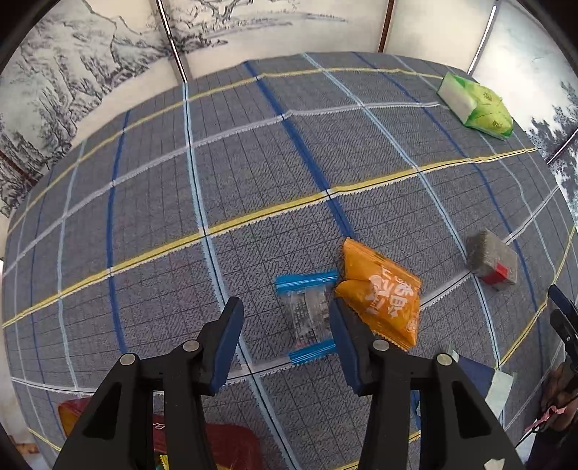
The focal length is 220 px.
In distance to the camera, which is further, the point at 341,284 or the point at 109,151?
the point at 109,151

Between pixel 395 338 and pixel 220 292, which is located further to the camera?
pixel 220 292

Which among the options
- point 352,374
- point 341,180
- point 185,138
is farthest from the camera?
point 185,138

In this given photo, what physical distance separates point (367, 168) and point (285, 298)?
0.137 m

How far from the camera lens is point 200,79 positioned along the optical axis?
0.275 m

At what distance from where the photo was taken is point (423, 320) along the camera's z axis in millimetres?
141

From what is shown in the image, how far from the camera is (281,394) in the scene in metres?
0.125

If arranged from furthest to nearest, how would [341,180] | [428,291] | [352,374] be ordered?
[341,180]
[428,291]
[352,374]

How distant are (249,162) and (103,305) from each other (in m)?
0.194

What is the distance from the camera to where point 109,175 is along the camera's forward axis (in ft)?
0.668

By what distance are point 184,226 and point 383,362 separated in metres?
0.171

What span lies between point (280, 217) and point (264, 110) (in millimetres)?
142

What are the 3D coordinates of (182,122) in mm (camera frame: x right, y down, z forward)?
(-130, -140, 229)

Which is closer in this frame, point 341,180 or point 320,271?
point 320,271

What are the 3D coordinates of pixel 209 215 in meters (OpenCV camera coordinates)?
(-0.066, -0.017, 0.177)

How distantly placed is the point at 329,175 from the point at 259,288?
0.113 metres

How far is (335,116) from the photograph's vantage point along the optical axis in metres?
0.224

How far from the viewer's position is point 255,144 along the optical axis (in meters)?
0.206

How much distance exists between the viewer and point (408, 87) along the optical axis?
26.6 cm

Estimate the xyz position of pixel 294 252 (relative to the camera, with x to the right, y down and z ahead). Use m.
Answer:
(0.004, 0.013, 0.164)

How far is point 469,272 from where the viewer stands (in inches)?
6.08

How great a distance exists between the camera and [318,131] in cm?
21.3

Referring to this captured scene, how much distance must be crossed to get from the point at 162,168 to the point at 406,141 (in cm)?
26.5
